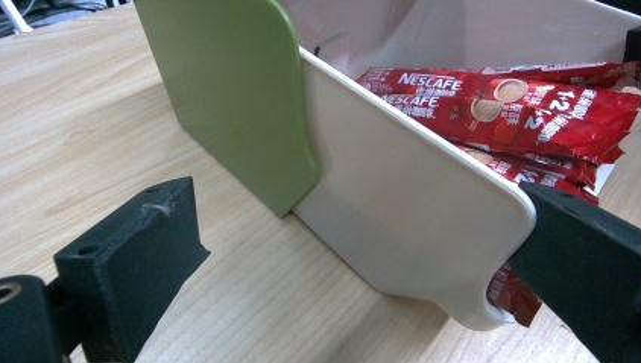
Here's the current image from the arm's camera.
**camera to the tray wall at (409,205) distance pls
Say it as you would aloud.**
four inches

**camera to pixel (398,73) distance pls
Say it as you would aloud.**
seven inches

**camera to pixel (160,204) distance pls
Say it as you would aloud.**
three inches

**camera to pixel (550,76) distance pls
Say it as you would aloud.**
six inches

